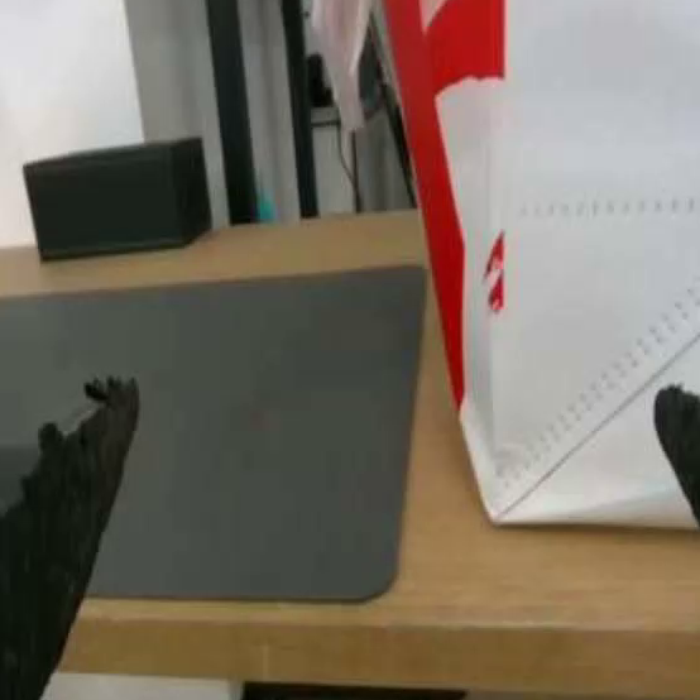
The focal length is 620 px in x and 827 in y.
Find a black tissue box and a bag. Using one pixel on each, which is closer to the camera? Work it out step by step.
Black tissue box: at (137, 196), depth ≈ 77.9 cm
Bag: at (680, 149), depth ≈ 20.2 cm
Comparison: 20.2 < 77.9
Closer: bag
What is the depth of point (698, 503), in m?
0.110
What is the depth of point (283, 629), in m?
0.236
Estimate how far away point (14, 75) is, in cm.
88.4
